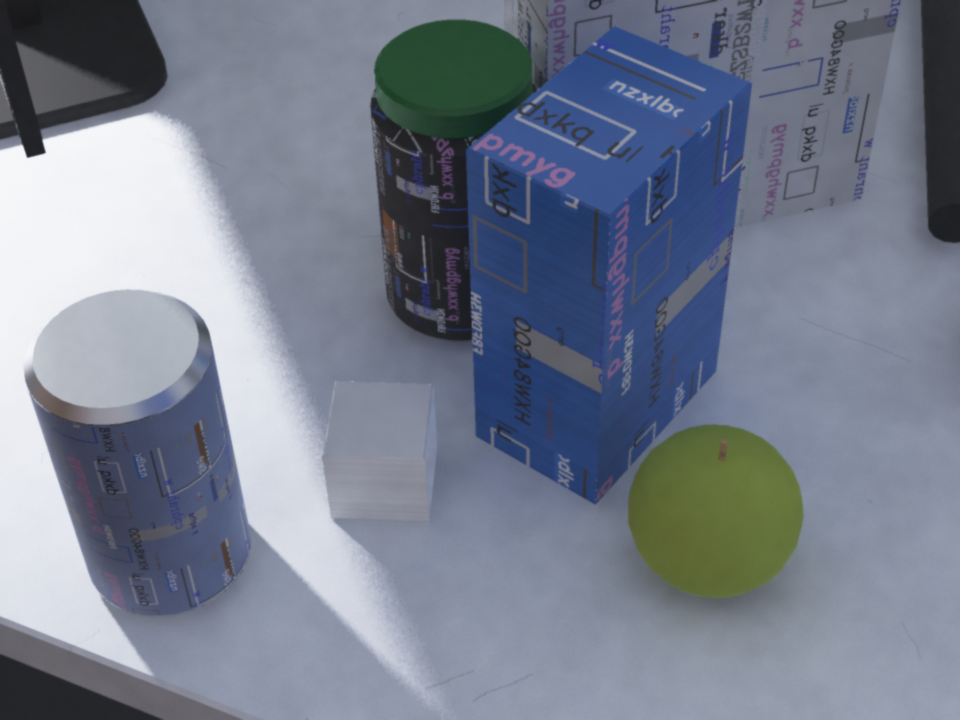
farther object (the can @ (141,449) | the jar @ (426,159)): the jar
measured depth of the block @ (380,451): 64.0 centimeters
the box @ (602,256) camera range: 57.0 centimeters
